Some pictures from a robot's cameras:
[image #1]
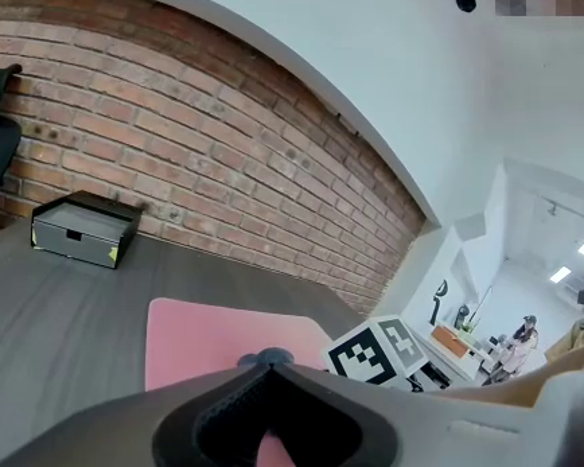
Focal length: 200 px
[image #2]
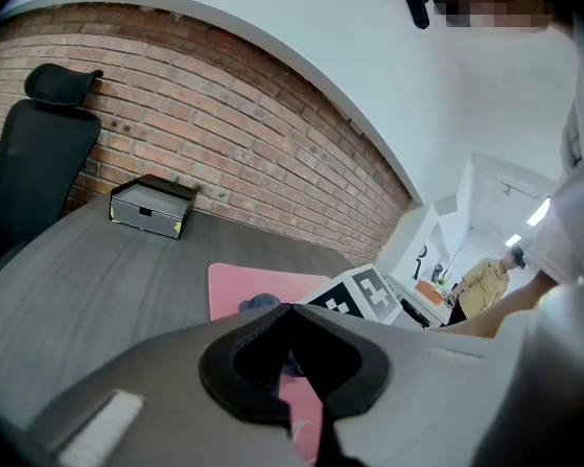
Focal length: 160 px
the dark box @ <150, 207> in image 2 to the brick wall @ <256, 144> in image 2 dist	17 in.
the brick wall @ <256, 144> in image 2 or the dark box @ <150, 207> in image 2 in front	The dark box.
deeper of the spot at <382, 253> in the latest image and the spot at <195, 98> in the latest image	The spot at <382, 253> in the latest image.
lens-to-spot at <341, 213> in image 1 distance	37 in.
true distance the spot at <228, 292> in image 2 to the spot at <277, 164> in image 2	21 in.
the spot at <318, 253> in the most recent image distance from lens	33 in.
